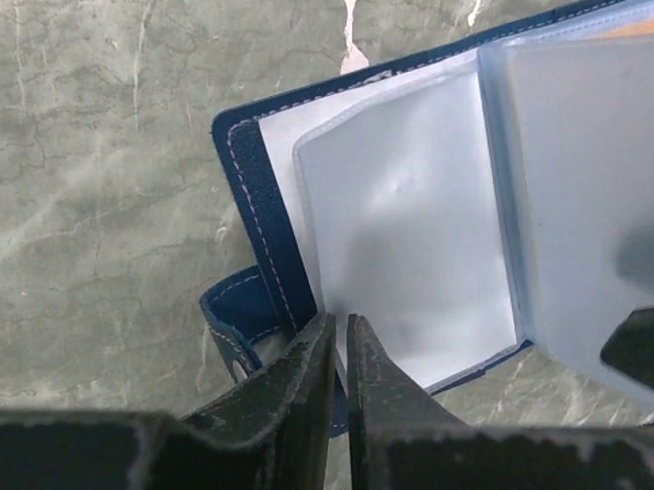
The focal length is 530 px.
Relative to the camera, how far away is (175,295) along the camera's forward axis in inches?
5.60

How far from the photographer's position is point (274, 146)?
136 mm

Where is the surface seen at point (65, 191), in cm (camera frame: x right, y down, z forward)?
(-6.1, -1.2, 12.8)

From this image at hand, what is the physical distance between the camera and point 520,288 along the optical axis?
0.533 feet

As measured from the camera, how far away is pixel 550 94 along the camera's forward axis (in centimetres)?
13.9

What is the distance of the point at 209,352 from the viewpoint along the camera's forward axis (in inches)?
5.88

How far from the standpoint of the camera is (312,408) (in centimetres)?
9.3

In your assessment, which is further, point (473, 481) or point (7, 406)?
point (7, 406)

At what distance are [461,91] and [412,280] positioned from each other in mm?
55

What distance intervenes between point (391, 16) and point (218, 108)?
51mm

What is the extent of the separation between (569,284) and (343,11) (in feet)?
0.314

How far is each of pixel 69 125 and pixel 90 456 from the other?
109 mm

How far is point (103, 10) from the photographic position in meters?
0.120

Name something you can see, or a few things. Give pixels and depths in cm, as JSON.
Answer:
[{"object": "card", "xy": [647, 25], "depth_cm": 14.9}]

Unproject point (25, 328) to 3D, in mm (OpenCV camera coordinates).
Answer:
(-74, 21, 134)

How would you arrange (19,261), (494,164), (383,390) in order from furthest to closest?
1. (494,164)
2. (19,261)
3. (383,390)

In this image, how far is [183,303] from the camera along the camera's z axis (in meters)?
0.143

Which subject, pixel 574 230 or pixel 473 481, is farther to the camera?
pixel 574 230
